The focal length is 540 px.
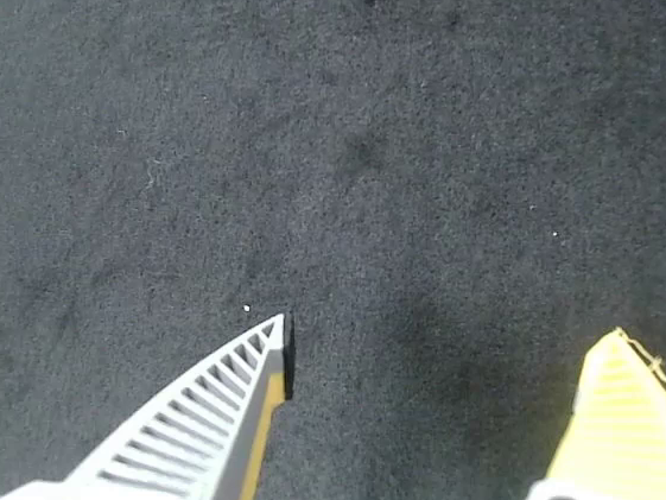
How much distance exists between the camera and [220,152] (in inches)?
7.44

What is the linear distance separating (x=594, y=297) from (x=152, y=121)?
0.16 metres

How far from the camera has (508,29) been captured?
0.545 ft

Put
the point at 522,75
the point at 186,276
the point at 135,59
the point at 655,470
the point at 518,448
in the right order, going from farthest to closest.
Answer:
1. the point at 135,59
2. the point at 186,276
3. the point at 522,75
4. the point at 518,448
5. the point at 655,470

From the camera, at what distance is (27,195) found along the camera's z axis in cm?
21.3

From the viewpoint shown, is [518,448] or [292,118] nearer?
[518,448]

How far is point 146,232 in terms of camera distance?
0.626 feet

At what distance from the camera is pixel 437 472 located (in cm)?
14.4

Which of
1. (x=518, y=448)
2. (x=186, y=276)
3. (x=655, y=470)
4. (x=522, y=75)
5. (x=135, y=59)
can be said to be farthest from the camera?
(x=135, y=59)

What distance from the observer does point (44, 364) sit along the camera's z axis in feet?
0.63

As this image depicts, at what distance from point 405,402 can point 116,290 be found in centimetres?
10.7

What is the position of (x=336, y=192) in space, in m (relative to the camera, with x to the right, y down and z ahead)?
(0.001, -0.018, 0.171)

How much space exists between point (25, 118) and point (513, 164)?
196 millimetres

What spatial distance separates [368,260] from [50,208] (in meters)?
0.13

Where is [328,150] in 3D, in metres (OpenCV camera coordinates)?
(-0.002, -0.033, 0.176)

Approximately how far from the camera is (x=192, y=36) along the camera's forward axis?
20.5 cm

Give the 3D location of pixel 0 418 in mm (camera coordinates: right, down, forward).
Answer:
(-119, 61, 191)

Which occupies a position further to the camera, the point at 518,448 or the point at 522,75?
the point at 522,75

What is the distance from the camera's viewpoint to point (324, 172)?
0.572ft

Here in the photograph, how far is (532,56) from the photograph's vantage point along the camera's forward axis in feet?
0.53

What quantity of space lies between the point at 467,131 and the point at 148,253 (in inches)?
4.49

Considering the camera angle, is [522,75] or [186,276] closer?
[522,75]
